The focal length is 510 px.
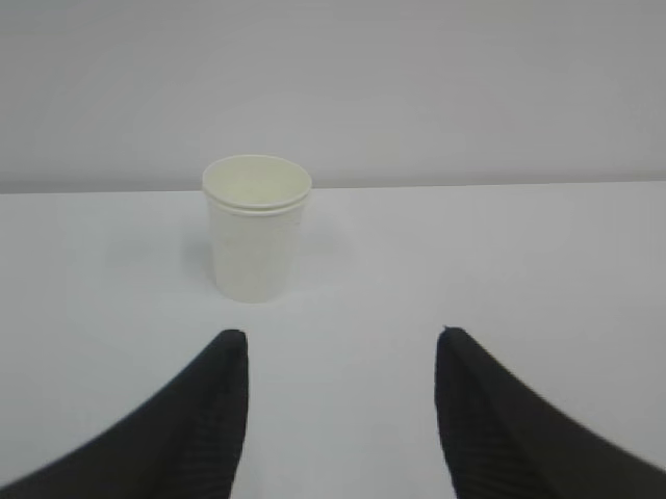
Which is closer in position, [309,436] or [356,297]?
[309,436]

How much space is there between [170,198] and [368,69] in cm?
22.1

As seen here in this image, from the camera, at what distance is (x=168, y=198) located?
1.545 ft

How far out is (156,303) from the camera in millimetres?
350

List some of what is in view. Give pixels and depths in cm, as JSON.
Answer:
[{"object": "paper cup", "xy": [257, 228], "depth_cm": 31.6}]

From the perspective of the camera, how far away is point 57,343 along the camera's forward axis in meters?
0.309

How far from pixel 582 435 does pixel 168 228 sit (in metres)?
0.395

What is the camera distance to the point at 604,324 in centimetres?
38.5

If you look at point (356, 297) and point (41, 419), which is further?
point (356, 297)

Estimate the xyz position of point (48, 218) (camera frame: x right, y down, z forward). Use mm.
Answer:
(-231, -11, 419)

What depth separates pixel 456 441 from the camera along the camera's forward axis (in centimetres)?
10.4

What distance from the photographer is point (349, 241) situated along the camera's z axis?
44.3 centimetres

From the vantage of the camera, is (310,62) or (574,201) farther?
(574,201)

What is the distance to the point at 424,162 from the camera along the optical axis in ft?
1.852

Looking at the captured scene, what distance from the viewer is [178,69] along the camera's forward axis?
447mm

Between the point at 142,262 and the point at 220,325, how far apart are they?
9.2cm

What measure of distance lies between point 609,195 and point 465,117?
0.639 feet

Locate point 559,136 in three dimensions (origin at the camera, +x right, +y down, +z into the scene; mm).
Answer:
(255, -108, 580)
